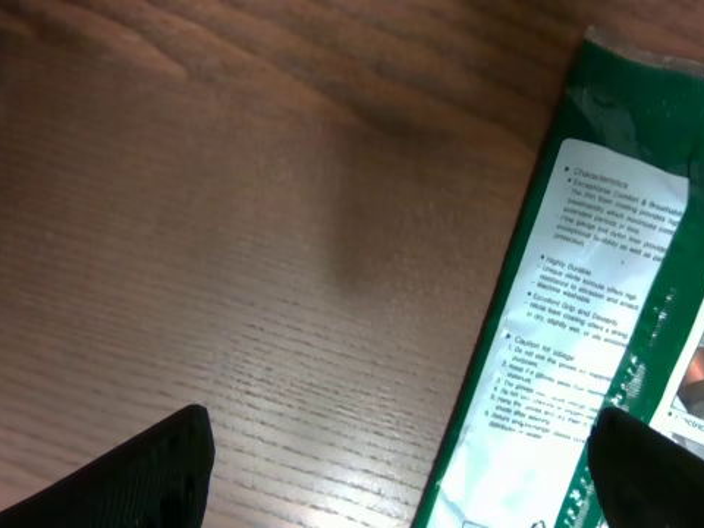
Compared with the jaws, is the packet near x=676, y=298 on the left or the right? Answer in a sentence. Horizontally, the packet is offset from the gripper to the right.
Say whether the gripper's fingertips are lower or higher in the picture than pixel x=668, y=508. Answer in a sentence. The gripper's fingertips are higher in the picture.
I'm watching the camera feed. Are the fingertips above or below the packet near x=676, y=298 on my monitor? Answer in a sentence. The fingertips appear below the packet near x=676, y=298 in the image.
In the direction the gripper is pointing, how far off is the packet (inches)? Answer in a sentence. The forward distance from the fingertips along the tool axis to the packet is 3.4 inches.
